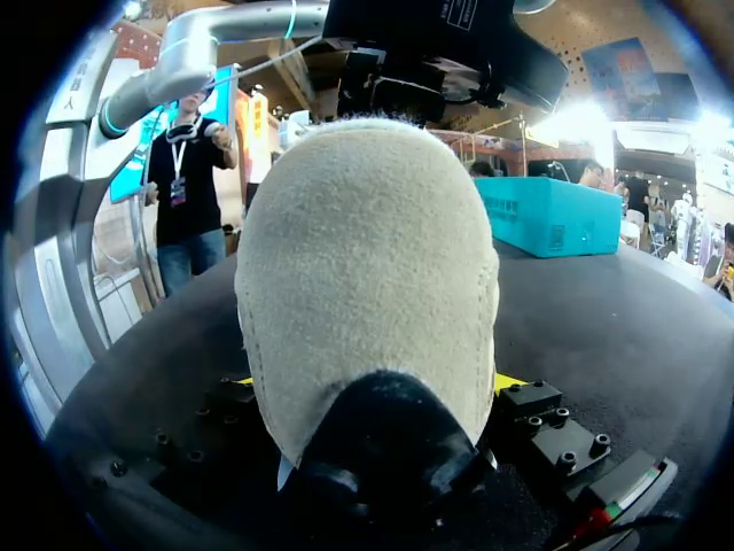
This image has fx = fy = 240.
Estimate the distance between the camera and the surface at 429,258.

The camera is 54 millimeters from the surface at 429,258.

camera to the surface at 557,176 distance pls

The depth is 4144 millimeters.

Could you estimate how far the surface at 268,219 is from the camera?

I'd estimate 53 millimeters.

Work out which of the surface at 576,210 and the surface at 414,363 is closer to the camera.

That would be the surface at 414,363.

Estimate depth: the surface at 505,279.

Roughly 284 millimeters.

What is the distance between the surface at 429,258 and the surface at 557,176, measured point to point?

6279 millimeters

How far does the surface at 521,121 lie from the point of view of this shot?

It's 4103 millimeters away.

